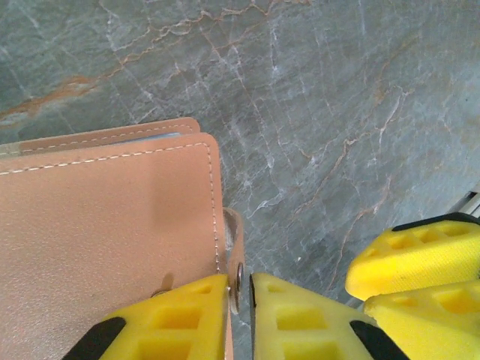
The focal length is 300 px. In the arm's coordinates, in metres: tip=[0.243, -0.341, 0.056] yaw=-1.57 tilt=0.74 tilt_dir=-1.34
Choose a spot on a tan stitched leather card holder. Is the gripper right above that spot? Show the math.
Tan stitched leather card holder: at (105, 224)
Spot straight below the gripper: (232, 284)
Error right in the image: about -0.031 m
Error up in the image: about 0.026 m
Image right, in the arm's axes = (cos(yaw), sin(yaw)) = (cos(-1.57), sin(-1.57)) = (0.001, -1.000)
Image up, in the arm's axes = (-sin(yaw), cos(yaw)) = (1.000, 0.001)
Move = error right * image right + error up * image up = -0.031 * (0.001, -1.000) + 0.026 * (1.000, 0.001) = (0.026, 0.031) m
New position = tip + move = (0.243, -0.341) + (0.026, 0.031) = (0.269, -0.310) m
Distance to move = sqrt(0.026^2 + 0.031^2) = 0.040 m
Lined up (within 0.02 m)? 0.040 >= 0.02, so no
